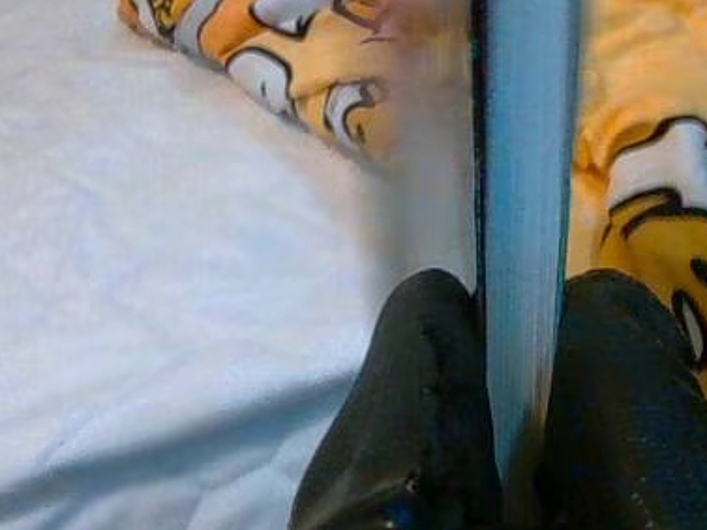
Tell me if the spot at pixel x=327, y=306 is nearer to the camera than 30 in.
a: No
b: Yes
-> b
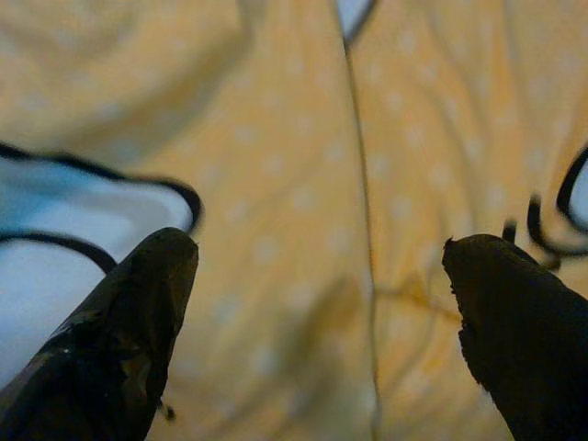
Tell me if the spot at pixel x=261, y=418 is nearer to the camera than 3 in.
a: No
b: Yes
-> a
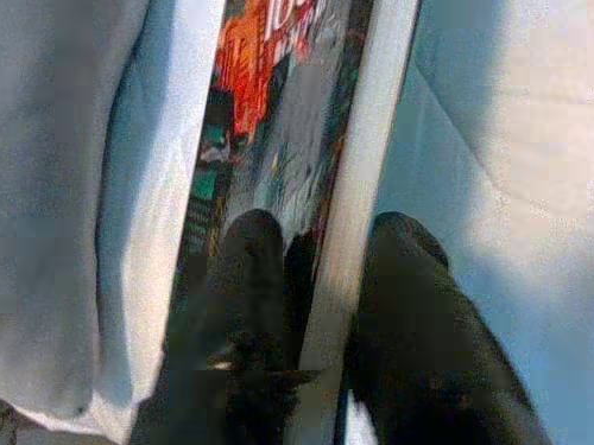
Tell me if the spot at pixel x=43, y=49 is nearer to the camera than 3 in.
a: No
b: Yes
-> a
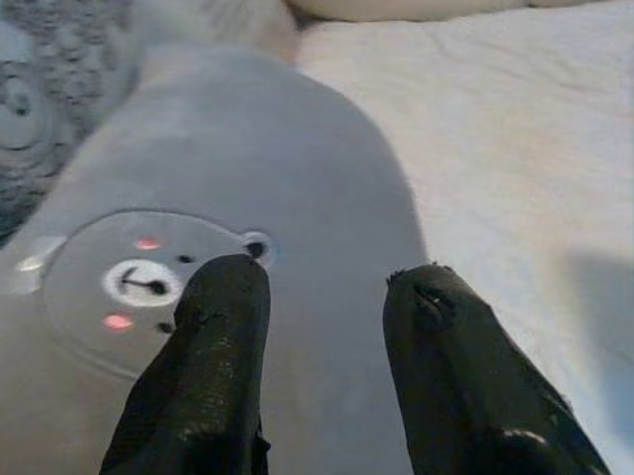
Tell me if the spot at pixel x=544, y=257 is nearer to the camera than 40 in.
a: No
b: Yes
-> b
